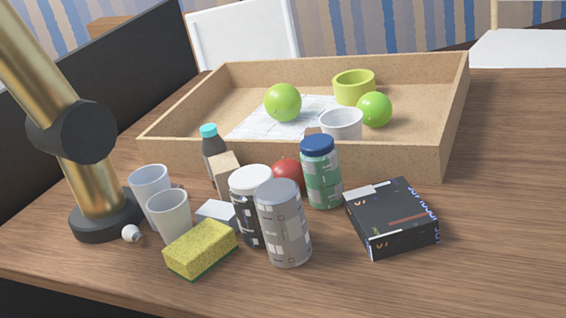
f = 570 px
farther-by the bulb at pixel 132,235 vs the box at pixel 390,218: 128 mm.
the surface at 260,122 or the surface at 54,232 farther away: The surface at 260,122.
depth of the cup at pixel 173,217: 889 mm.
